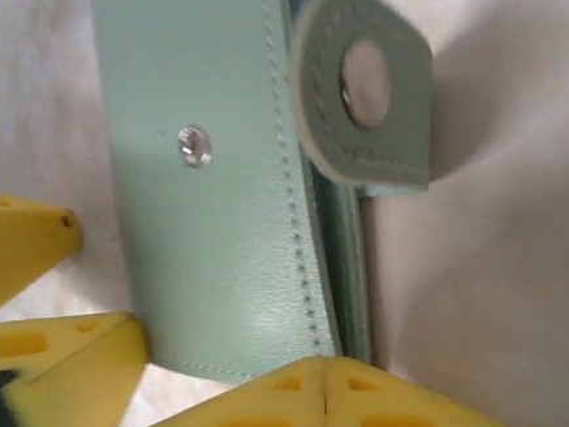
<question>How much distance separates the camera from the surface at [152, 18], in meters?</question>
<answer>0.113 meters or so.</answer>
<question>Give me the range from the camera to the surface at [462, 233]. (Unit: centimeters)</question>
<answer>Around 8.7 centimeters.</answer>
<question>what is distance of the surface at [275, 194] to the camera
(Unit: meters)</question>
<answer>The camera is 0.098 meters from the surface at [275, 194].</answer>
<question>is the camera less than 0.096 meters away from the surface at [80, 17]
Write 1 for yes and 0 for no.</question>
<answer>0</answer>
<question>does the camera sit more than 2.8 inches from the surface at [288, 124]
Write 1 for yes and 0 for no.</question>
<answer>1</answer>
